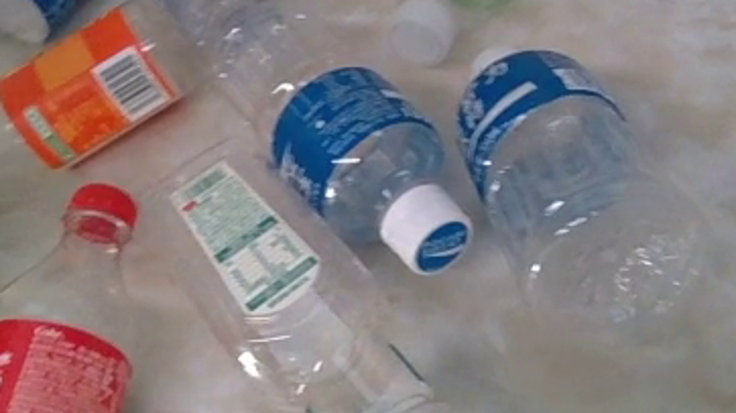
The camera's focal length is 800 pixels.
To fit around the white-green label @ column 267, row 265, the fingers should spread 1.2 in.
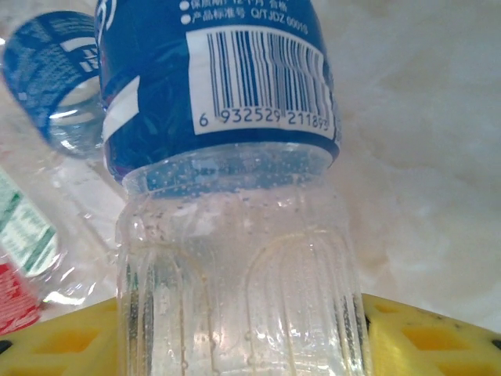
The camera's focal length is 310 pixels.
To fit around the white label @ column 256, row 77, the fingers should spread 0.9 in.
